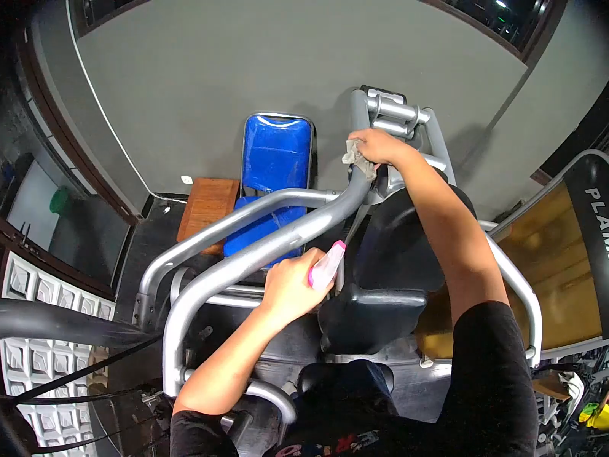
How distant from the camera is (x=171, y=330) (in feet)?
1.19

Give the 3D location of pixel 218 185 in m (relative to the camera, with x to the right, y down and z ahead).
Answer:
(-0.533, -0.270, 1.361)

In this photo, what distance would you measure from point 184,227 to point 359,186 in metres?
1.12

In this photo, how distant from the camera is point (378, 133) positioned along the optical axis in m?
0.39

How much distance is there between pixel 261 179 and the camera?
116.6 cm

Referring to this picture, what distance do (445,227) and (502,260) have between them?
0.37 metres

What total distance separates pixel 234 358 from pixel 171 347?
0.17 meters

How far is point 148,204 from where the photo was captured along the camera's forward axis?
5.083 ft

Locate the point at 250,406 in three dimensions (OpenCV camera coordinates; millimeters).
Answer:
(-393, 1228, 1253)

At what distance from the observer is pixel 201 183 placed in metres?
1.34

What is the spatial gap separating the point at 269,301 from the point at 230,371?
0.411 ft

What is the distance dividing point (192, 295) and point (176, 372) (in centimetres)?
16.0

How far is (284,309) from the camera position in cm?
32.0

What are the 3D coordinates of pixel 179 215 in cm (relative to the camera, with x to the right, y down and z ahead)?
(-98.7, -11.0, 166.2)

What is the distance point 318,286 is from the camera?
1.066 feet

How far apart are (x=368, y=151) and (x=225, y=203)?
1088 mm

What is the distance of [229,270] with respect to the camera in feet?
1.36

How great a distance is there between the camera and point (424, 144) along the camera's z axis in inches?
24.82
